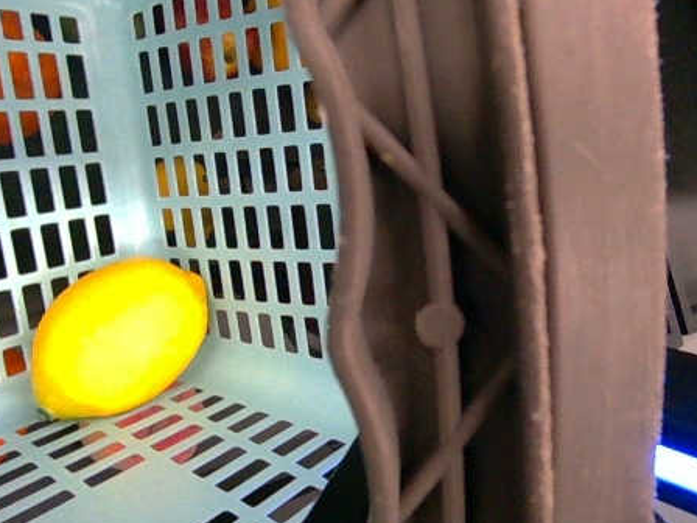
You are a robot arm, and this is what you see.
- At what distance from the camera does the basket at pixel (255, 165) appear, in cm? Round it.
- 29 centimetres
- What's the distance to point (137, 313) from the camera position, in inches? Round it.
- 12 inches
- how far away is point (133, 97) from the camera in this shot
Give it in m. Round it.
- 0.32 metres
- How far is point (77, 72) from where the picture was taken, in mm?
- 312 millimetres
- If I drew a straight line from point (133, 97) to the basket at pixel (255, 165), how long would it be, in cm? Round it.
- 9 centimetres
